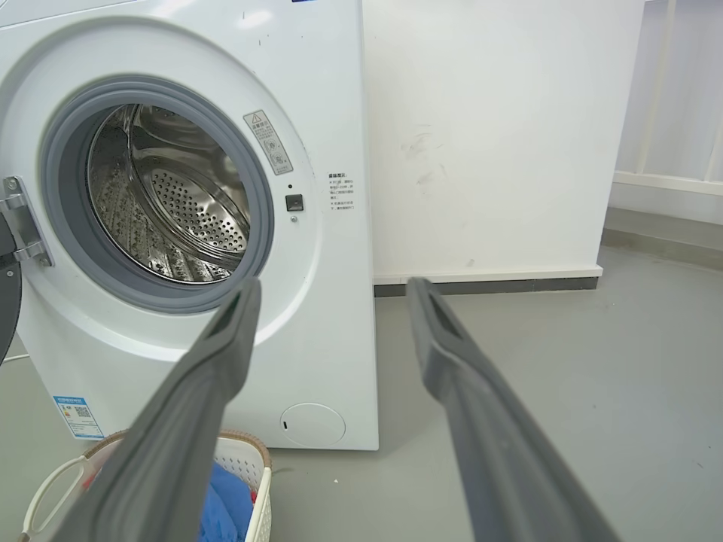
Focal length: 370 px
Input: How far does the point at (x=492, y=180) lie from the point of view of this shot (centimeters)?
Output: Approx. 105.1 cm.
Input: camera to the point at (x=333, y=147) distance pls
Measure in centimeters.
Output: Approx. 43.5 cm.
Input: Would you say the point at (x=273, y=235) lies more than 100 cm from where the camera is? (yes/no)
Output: No.
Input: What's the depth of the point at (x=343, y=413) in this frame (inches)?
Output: Approx. 24.7 in.
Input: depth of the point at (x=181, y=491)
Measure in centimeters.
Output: Approx. 6.0 cm.
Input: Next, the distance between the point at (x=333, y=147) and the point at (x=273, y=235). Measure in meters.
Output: Approx. 0.152 m.
